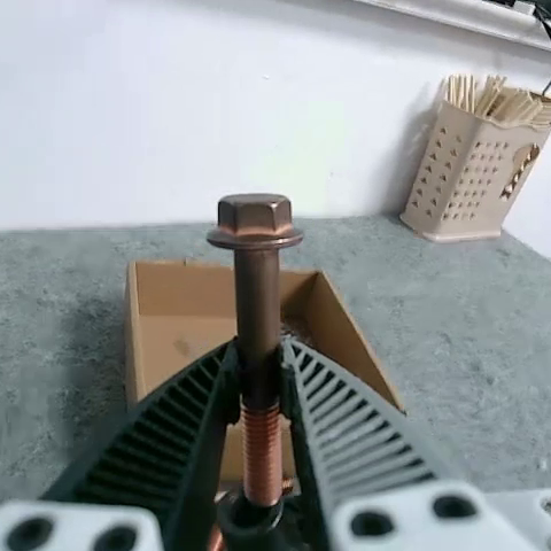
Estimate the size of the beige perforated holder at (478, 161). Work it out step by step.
Actual size ≈ 15.4 cm
Edge pixels: (451, 241), (494, 123)
Size in pixels = √((494 - 451)² + (241 - 123)²) = 126 px
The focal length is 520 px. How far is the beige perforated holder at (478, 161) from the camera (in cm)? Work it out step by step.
Distance = focal length · actual size / size in pixels = 520 · 15.4 / 126 = 63.6 cm
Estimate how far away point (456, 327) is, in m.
0.491
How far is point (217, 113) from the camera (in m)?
0.494
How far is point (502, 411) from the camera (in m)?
0.403
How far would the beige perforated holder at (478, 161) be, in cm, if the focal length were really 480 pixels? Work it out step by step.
Distance = focal length · actual size / size in pixels = 480 · 15.4 / 126 = 58.7 cm
